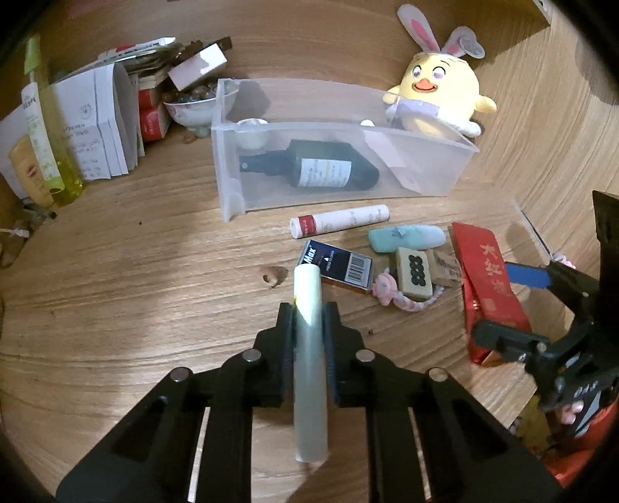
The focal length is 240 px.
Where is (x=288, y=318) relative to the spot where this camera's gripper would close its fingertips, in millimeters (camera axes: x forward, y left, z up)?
(-25, 9, 3)

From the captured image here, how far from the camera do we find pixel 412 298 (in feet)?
0.46

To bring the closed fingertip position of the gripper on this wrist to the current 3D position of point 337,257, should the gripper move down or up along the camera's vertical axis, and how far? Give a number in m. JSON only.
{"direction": "up", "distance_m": 0.030}

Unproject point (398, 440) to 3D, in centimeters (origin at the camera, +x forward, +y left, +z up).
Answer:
(4.2, -2.2, -4.7)

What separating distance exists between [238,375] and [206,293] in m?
0.08

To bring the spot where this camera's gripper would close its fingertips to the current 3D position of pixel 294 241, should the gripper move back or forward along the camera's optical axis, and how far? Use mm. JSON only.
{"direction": "forward", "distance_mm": 42}

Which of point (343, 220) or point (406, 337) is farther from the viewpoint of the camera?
point (343, 220)

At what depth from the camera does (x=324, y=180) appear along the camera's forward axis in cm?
18.1

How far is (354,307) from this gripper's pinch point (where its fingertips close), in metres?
0.03

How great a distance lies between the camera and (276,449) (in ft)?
0.28

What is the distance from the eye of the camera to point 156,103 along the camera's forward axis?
7.99 inches

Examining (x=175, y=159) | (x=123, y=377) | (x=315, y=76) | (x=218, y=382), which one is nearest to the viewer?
(x=218, y=382)

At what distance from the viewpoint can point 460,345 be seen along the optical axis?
13.3 centimetres

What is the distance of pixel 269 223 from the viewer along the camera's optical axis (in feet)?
0.59

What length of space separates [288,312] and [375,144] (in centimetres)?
13.4

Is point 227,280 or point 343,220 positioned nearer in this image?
point 227,280

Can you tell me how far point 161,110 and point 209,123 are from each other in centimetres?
7.0

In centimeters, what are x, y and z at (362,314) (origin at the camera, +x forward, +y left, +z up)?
(14.2, -3.3, -4.0)

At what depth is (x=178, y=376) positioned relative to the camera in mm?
63

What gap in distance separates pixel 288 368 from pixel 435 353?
10.6 centimetres

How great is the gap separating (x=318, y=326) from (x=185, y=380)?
0.220 ft

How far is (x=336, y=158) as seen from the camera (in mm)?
164

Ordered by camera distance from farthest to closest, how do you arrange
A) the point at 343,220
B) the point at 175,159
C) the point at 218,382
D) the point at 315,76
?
the point at 315,76 → the point at 175,159 → the point at 343,220 → the point at 218,382

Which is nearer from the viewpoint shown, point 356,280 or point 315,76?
point 356,280

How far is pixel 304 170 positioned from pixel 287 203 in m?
0.03

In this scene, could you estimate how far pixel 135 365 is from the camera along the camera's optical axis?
0.10 metres

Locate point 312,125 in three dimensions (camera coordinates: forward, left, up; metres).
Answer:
(0.136, -0.002, 0.079)
